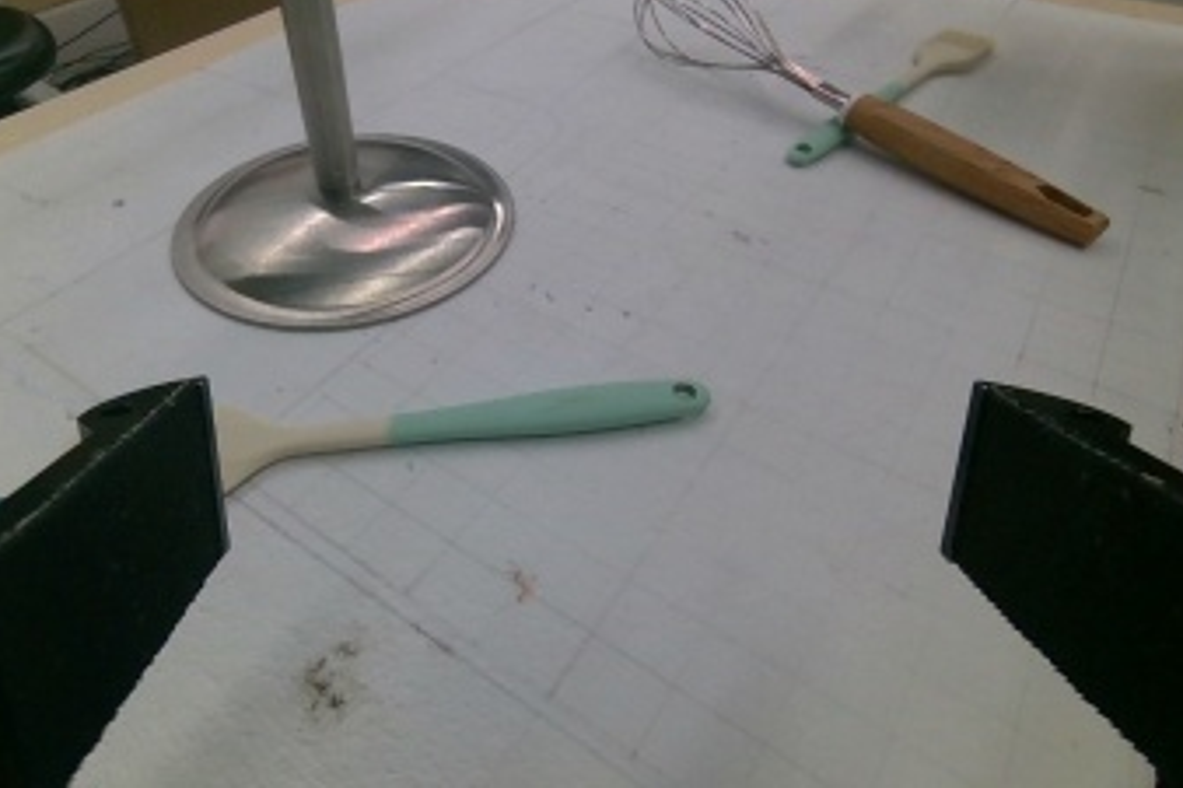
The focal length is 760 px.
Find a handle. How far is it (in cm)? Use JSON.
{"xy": [978, 173], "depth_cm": 33.2}
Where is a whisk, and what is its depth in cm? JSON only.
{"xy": [694, 12], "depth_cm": 50.6}
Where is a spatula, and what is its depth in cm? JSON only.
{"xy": [575, 411], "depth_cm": 24.7}
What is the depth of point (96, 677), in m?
0.069
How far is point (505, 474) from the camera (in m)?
0.237
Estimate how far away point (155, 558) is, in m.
0.080
